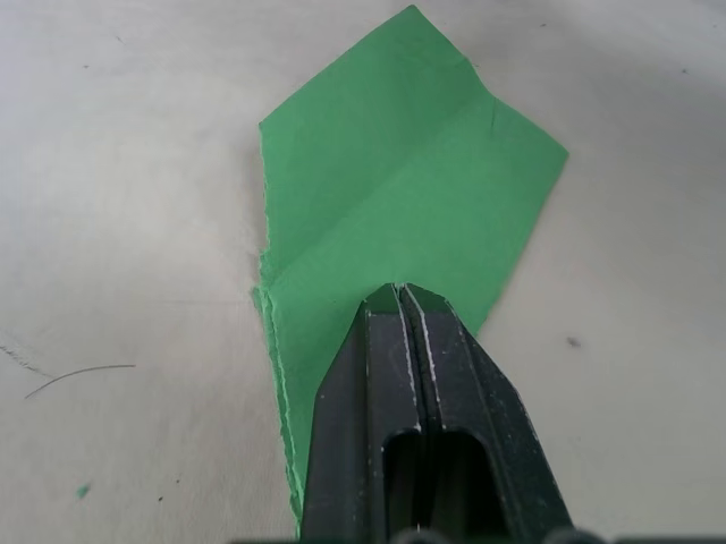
| 3D dist the spot at pixel (52, 150) to the spot at pixel (537, 40) | 6.9 inches |
| farthest of the spot at pixel (537, 40) and the spot at pixel (427, 349) | The spot at pixel (537, 40) |
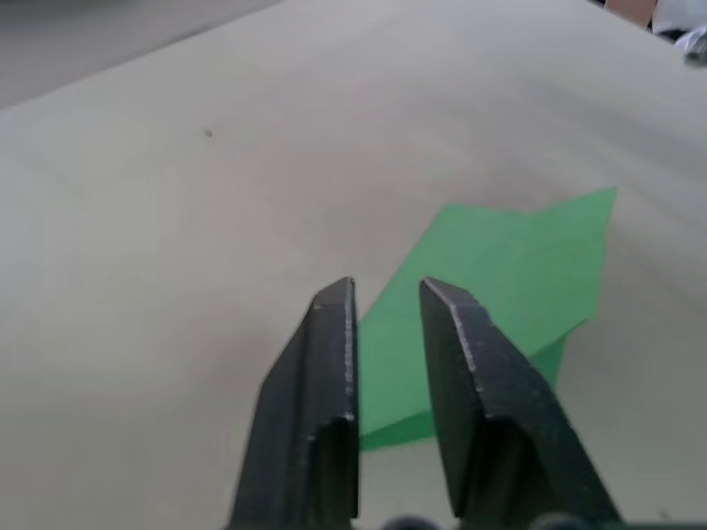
| 3D dist the spot at pixel (356, 466) to the spot at pixel (454, 226) | 6.0 inches |
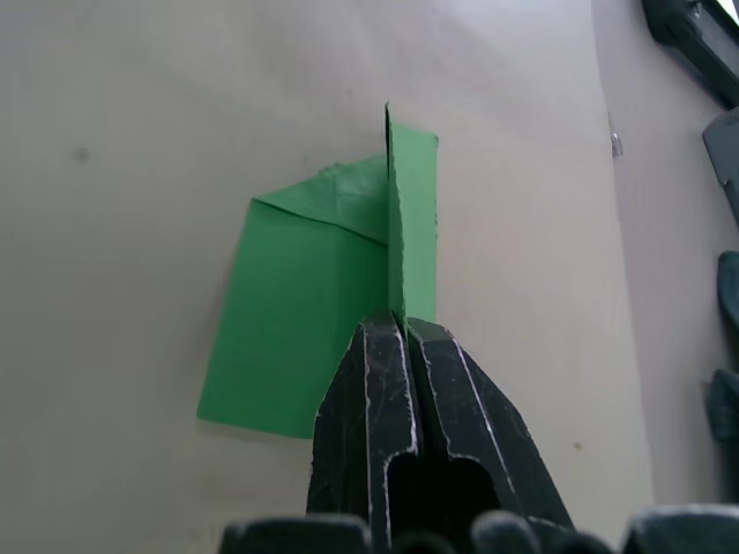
| 3D dist the spot at pixel (292, 166) to the spot at pixel (363, 206) | 1.1 inches |
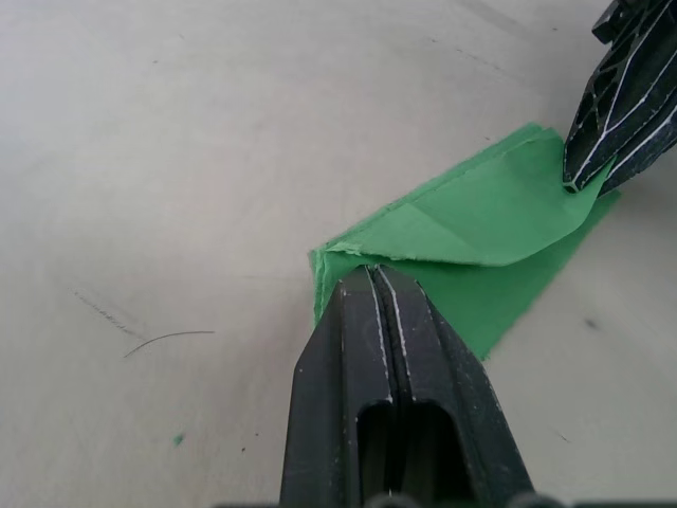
| 3D dist the spot at pixel (7, 297) to the spot at pixel (114, 124) | 2.4 inches |
